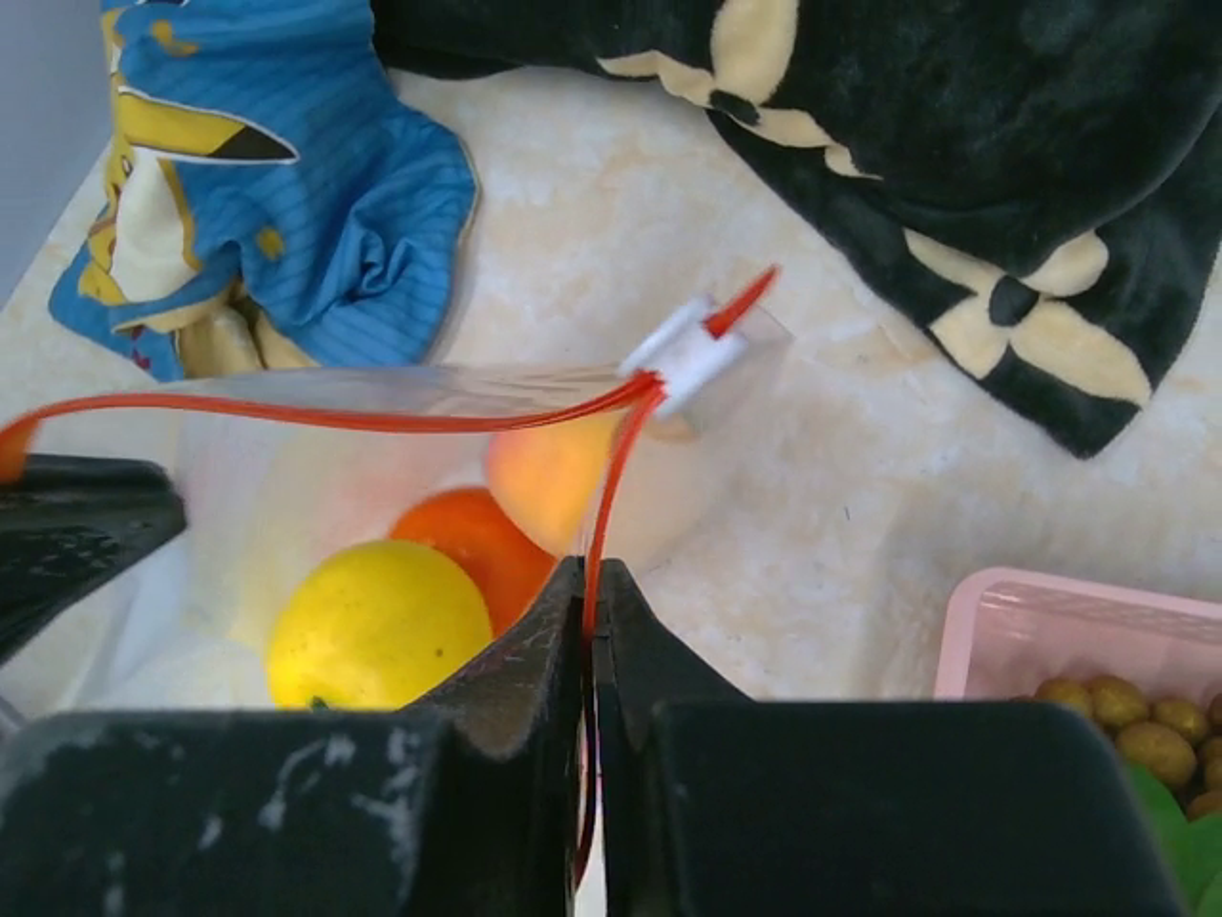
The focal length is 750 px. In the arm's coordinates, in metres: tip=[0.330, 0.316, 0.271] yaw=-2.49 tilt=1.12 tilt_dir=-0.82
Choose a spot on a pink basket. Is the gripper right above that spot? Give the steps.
Pink basket: pixel (1020, 629)
Where the gripper would land: (701, 613)
Offset right in the picture ≈ 0.153 m
Offset up in the picture ≈ -0.010 m
Picture right, in the arm's axes = (cos(yaw), sin(yaw)) = (cos(-2.49), sin(-2.49)) = (-0.795, -0.606)
Picture up, in the arm's axes = (-sin(yaw), cos(yaw)) = (0.606, -0.795)
Move = offset right · picture right + offset up · picture up = 0.153 · (-0.795, -0.606) + (-0.010) · (0.606, -0.795) = (-0.128, -0.085) m
Target = tip + move = (0.330, 0.316) + (-0.128, -0.085) = (0.202, 0.231) m
Length of the move = √((-0.128)² + (-0.085)²) = 0.154 m
Lined up (within 0.02 m)? 0.154 ≥ 0.02, so no
